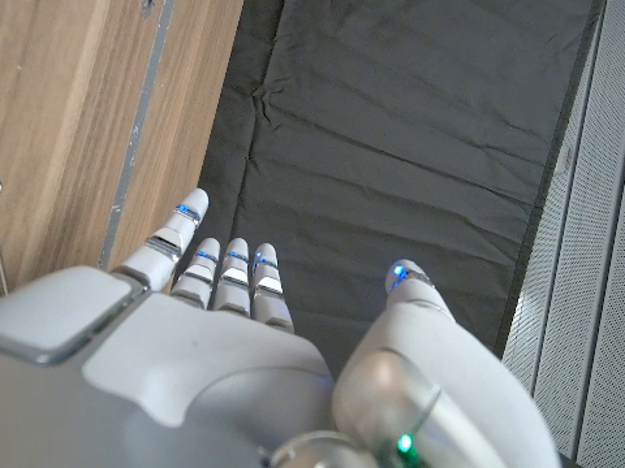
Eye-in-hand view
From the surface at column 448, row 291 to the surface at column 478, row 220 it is 183 mm.
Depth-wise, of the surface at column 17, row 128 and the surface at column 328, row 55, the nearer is the surface at column 17, row 128.
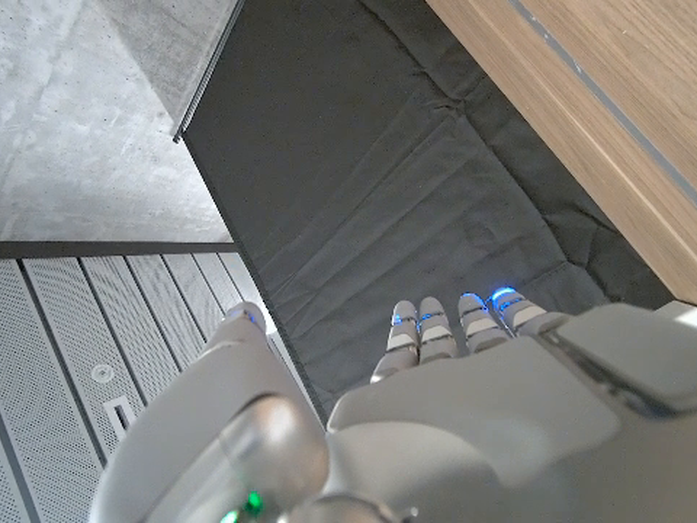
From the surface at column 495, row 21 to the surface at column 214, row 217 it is 1802 mm.
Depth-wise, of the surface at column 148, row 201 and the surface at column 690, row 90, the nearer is the surface at column 690, row 90.
